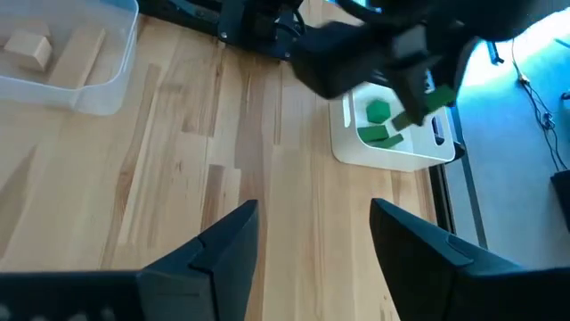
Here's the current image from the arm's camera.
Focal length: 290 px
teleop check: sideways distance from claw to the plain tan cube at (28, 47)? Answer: 12.1 in to the left.
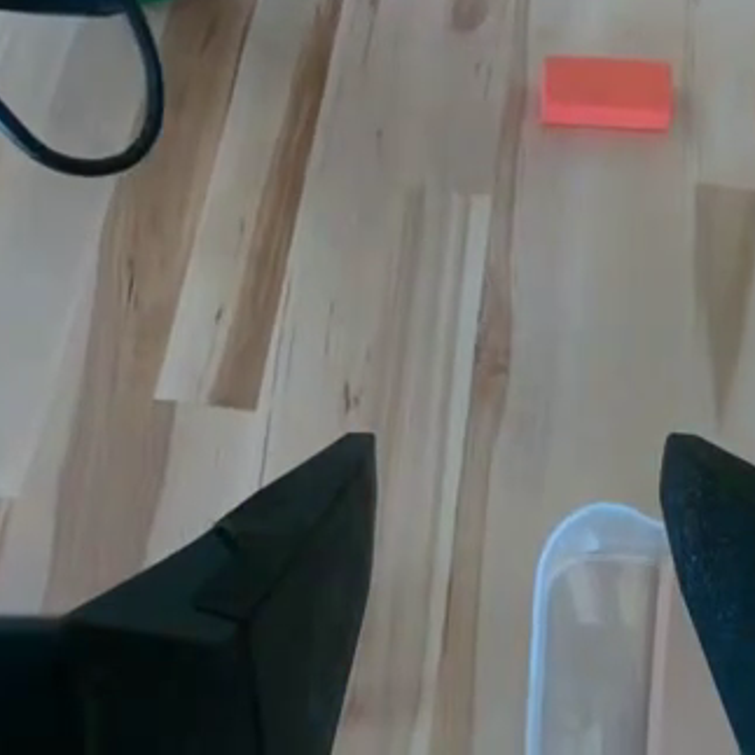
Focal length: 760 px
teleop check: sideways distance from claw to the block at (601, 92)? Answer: 2.1 in to the right.
